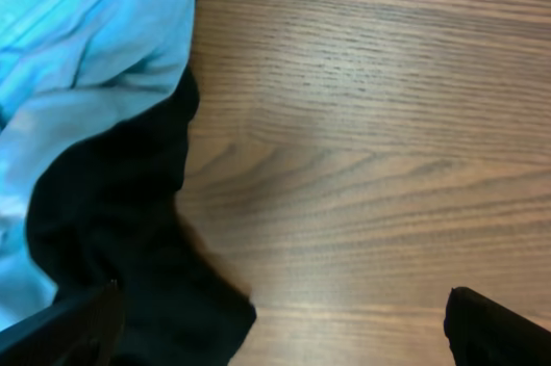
Operator: Sideways, where's the black fabric @ (105, 235) compared to the fingertips?
Robot: 110 mm to the left, more or less.
Operator: Estimate how much forward motion is left before the fingertips draw level with the black fabric @ (105, 235).
Robot: Roughly 98 mm ahead of the tips.
